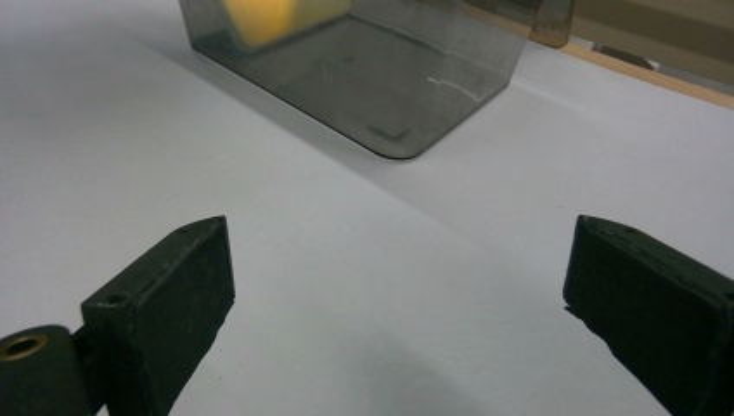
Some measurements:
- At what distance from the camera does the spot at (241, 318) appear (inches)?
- 5.8 in.
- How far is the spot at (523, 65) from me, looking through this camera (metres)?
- 0.334 m.
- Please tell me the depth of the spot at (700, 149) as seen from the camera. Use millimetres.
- 263 mm.
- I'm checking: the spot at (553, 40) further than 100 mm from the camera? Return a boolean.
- True
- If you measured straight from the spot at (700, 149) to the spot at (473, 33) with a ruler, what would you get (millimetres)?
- 198 mm.
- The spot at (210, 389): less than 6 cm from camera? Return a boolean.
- False
